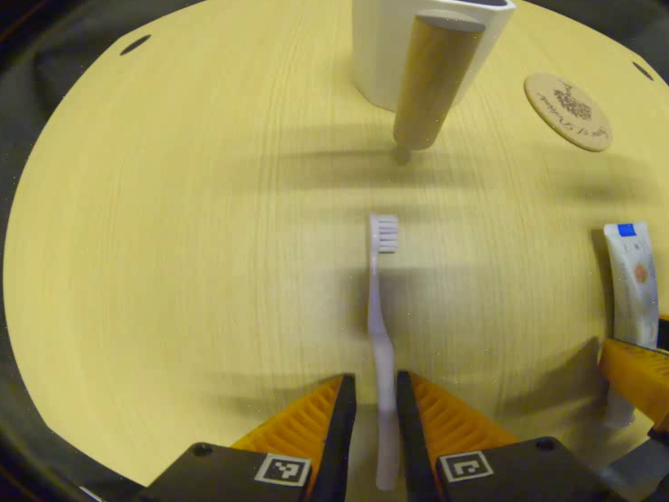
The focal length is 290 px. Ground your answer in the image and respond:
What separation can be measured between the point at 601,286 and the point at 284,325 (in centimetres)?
19.3

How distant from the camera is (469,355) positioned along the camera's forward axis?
0.12 metres

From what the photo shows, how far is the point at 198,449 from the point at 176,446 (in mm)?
117

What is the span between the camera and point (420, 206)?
14.1 cm

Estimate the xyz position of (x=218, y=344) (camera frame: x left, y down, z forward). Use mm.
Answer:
(63, 55, 137)

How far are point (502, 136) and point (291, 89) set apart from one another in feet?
0.47

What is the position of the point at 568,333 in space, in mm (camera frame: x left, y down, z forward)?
(-135, 53, 120)

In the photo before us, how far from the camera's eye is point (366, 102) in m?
0.16

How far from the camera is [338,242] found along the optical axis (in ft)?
0.46

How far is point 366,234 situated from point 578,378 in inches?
6.65

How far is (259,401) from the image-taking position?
0.13m

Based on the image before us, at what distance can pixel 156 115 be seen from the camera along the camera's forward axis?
0.589ft

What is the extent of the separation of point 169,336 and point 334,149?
153 mm

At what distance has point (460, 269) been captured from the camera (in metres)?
0.13

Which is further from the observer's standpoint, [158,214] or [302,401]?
[158,214]

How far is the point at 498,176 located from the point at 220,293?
0.17 metres

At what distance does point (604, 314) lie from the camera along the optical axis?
0.385 ft

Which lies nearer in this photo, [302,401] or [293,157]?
[302,401]

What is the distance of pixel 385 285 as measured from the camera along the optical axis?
5.33 inches

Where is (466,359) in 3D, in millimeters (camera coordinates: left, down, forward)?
(-66, 62, 125)
